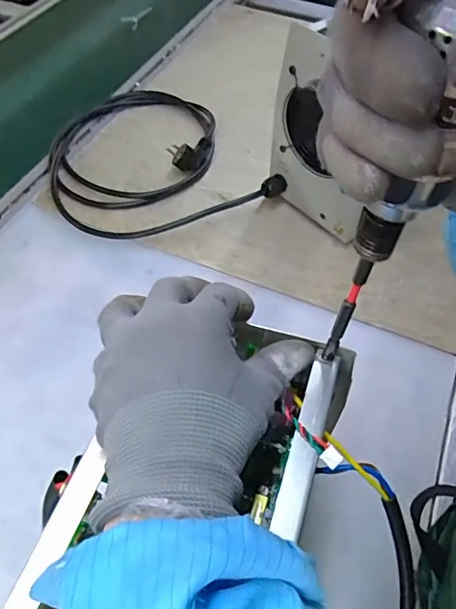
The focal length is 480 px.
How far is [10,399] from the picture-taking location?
522mm

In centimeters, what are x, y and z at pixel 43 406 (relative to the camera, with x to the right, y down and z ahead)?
(-19.3, 10.6, 51.6)

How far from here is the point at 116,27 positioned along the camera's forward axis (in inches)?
39.38

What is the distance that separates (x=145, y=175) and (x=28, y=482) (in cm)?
44.9

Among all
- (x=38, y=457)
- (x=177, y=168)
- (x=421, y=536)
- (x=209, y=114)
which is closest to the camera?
(x=421, y=536)

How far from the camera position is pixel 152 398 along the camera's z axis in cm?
21.0

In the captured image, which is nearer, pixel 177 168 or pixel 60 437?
pixel 60 437

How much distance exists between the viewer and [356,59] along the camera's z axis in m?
0.15

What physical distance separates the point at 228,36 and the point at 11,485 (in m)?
0.92

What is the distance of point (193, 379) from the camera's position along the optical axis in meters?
0.21

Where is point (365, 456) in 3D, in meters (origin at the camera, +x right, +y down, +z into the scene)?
(0.146, 0.161, 0.509)

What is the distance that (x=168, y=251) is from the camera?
2.124 ft

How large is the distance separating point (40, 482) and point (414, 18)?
1.584 ft

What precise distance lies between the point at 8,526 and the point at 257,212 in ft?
1.55

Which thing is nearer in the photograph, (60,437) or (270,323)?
(60,437)

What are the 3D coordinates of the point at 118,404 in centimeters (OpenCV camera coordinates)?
(-4.9, 4.5, 21.9)

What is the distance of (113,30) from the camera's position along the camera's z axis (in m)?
0.99

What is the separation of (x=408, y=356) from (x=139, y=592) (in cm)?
48.1

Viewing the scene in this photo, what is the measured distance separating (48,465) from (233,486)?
34.6 cm

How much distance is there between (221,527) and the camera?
15.9 centimetres

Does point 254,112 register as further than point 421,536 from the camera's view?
Yes

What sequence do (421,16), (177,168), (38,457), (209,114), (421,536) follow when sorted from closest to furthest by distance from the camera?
(421,16) < (421,536) < (38,457) < (177,168) < (209,114)

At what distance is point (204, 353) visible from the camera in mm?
217
